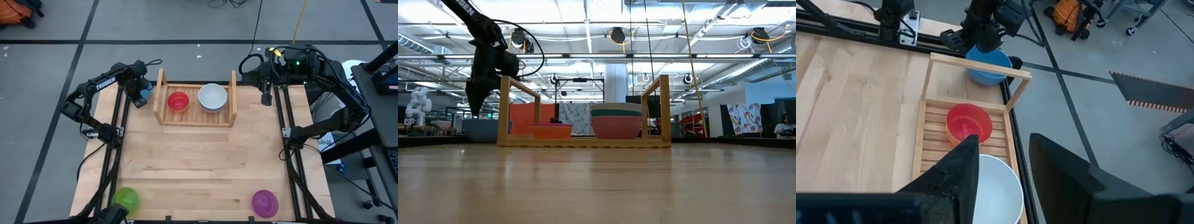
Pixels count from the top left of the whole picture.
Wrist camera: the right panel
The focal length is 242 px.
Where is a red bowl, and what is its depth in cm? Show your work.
Location: (968, 122)
Edge pixels: (946, 124), (992, 122)
Size in the image = √((992 - 946)² + (124 - 122)²) = 46 px
Physical size ≈ 11.9 cm
Distance from the camera = focal length × physical size / size in the image = 242 × 11.9 / 46 = 62.6 cm
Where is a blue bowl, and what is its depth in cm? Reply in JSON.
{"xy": [986, 79], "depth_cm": 72.9}
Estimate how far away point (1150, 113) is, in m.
2.474
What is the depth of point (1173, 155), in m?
2.172
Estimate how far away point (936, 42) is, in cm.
80.0
